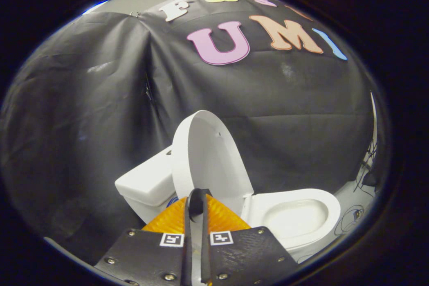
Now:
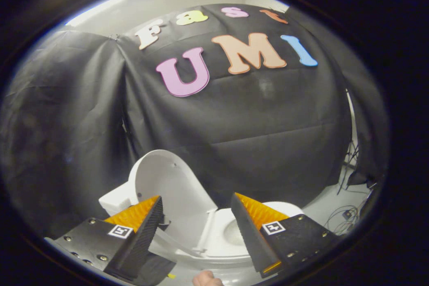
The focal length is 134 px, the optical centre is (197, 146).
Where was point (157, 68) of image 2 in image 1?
[188, 37]
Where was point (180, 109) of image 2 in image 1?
[215, 77]
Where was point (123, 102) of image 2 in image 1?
[148, 69]
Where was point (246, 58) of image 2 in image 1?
[286, 38]
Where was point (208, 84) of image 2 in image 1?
[248, 54]
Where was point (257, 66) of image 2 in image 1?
[298, 46]
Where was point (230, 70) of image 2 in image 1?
[272, 44]
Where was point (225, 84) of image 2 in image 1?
[266, 58]
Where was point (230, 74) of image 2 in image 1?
[273, 49]
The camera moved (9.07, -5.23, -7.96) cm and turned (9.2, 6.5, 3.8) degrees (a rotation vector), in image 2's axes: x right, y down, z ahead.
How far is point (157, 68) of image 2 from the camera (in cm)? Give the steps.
In image 1: (188, 37)
Lens distortion: too large to triangulate
Depth ≈ 64.6 cm
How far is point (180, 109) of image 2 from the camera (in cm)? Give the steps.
In image 1: (215, 77)
Lens distortion: too large to triangulate
Depth ≈ 68.1 cm
